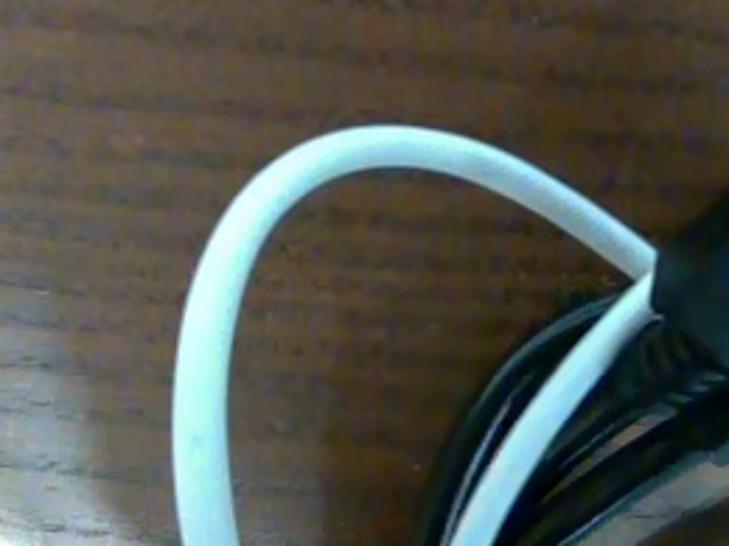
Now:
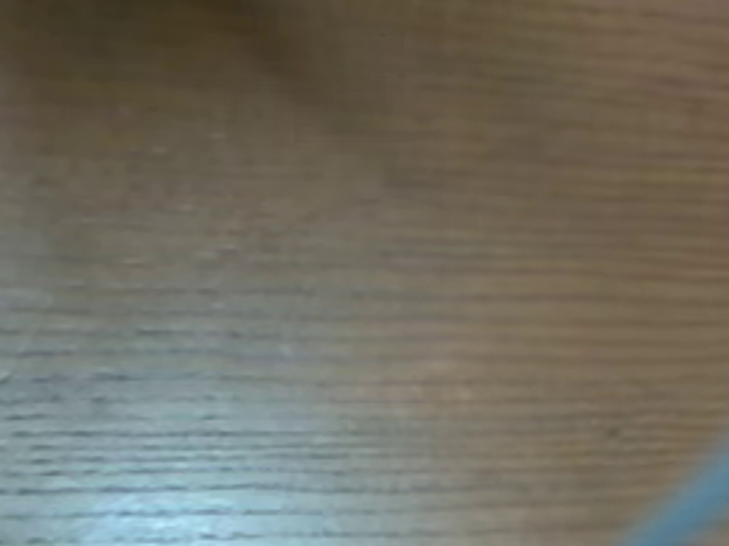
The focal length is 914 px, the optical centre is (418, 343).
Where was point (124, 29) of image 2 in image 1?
out of view
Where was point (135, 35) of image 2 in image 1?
out of view
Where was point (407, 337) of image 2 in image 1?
out of view
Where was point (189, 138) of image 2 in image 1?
out of view
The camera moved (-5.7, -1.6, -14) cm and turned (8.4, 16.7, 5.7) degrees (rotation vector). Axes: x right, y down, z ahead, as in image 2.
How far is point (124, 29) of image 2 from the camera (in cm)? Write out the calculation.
Match in image 1: out of view, so can't triangulate
Depth ≈ 17.1 cm
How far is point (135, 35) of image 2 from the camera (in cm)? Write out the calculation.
Match in image 1: out of view, so can't triangulate
Depth ≈ 17.2 cm
